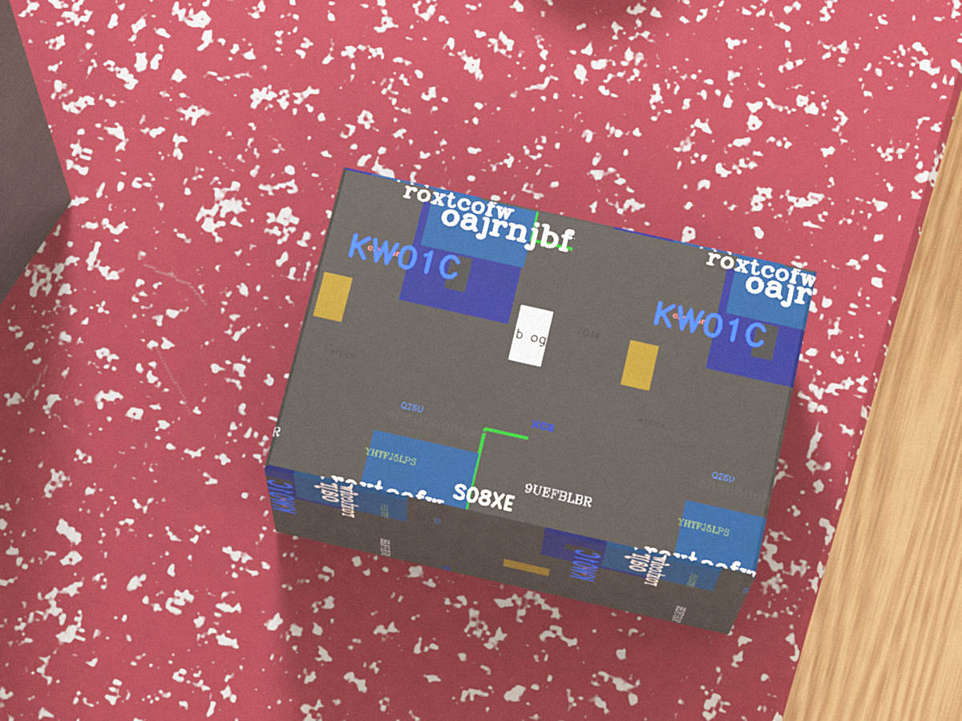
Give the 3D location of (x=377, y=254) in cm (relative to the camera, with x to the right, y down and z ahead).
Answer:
(-2.2, -2.2, 59.8)

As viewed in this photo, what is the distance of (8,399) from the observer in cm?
64.0

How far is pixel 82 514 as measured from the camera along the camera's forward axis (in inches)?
24.89

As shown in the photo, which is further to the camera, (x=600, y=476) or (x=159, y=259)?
(x=159, y=259)

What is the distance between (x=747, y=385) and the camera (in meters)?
0.590

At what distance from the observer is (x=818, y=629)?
56.20 inches

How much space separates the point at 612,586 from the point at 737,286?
71 millimetres

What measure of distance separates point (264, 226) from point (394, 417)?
0.286ft

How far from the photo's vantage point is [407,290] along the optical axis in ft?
1.953

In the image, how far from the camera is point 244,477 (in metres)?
0.636

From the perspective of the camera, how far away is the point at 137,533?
2.070 feet

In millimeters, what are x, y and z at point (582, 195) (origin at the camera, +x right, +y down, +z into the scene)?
(24, -39, 659)

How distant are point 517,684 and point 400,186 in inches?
4.45

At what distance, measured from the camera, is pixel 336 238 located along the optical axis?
0.599 metres

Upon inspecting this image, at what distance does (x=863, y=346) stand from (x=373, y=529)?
0.124 metres

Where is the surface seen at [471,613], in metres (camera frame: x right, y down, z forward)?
(-0.002, 0.056, 0.627)

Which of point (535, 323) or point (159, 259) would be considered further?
point (159, 259)

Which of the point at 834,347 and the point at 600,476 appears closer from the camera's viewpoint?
the point at 600,476

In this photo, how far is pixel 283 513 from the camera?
61.5 cm

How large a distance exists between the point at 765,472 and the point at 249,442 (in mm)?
124

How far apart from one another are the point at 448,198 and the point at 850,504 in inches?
34.48
